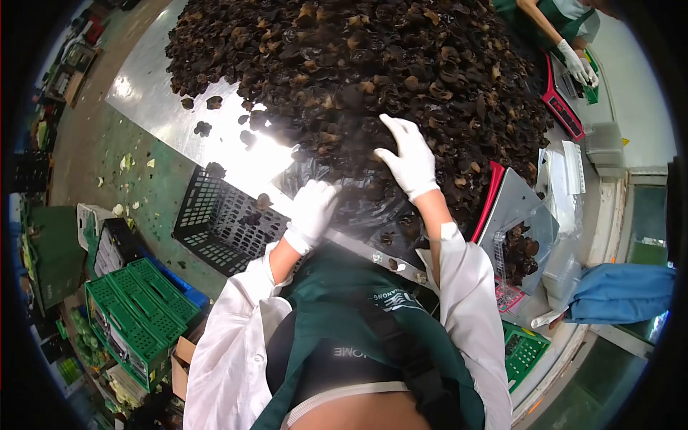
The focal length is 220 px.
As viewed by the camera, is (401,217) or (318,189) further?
(401,217)

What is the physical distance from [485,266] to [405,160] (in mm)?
217

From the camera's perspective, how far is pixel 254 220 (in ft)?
3.088

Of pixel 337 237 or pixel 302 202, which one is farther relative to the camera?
pixel 337 237

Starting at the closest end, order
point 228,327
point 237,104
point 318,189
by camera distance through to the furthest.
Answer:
point 228,327 → point 318,189 → point 237,104

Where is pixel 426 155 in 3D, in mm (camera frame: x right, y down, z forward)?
(125, -89, 321)

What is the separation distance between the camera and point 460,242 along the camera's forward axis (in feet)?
0.992

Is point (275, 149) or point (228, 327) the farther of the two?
point (275, 149)

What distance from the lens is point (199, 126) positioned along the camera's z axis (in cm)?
41.0

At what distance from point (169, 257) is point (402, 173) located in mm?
1762

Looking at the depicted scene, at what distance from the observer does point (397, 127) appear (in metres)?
0.327

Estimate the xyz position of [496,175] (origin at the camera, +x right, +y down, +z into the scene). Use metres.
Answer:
(0.337, -0.082, 0.406)

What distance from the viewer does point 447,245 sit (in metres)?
0.303

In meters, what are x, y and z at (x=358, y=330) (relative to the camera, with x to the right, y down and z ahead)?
(0.013, 0.123, 0.207)

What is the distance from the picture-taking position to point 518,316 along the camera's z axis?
51.8cm

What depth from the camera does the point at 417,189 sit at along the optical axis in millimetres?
319

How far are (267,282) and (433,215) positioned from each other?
11.45 inches

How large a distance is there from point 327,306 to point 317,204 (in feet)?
0.601

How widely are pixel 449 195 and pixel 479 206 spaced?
8.5cm

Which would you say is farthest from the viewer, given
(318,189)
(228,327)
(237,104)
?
(237,104)

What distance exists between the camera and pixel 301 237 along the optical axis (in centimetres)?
37.9

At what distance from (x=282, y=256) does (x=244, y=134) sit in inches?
11.36

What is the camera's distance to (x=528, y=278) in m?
0.379
